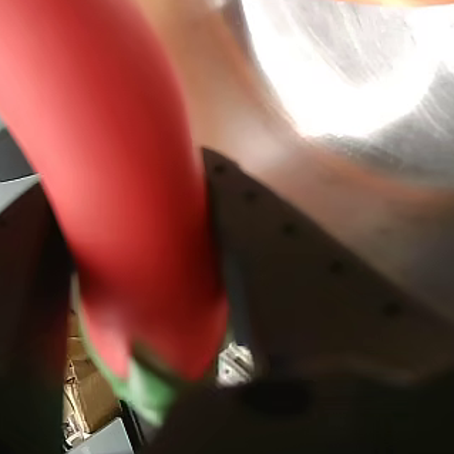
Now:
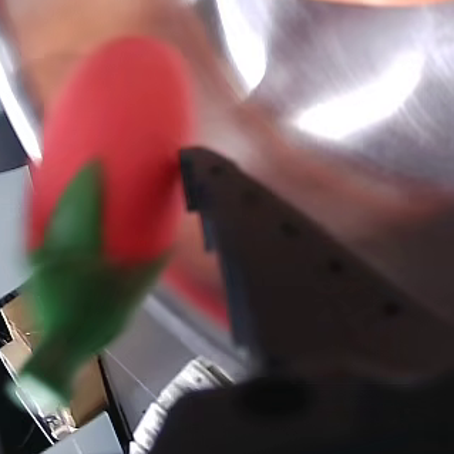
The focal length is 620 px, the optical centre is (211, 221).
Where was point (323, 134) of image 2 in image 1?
[345, 131]
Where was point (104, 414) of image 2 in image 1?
[117, 420]
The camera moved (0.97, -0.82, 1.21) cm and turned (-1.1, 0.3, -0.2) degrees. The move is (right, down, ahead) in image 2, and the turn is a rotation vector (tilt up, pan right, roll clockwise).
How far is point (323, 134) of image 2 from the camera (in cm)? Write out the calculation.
Match in image 1: (345, 131)
Lens distortion: small
Corrected for the turn = (345, 131) rotated by (1.1, -0.3, 0.2) degrees = (342, 119)
Parallax in x = 342 - 323 = 19 px
Pixels from centre = 342 - 211 = 131 px
Depth = (focal length × move right - pixels from centre × move ahead) / parallax = (620 × 0.97 - 131 × 1.21) / 19 = (601.4 - 158.51) / 19 = 442.89 / 19 = 23.3 cm
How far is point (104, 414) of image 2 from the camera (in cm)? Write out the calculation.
Match in image 1: (117, 420)
Lens distortion: too large to triangulate
Depth ≈ 74.8 cm
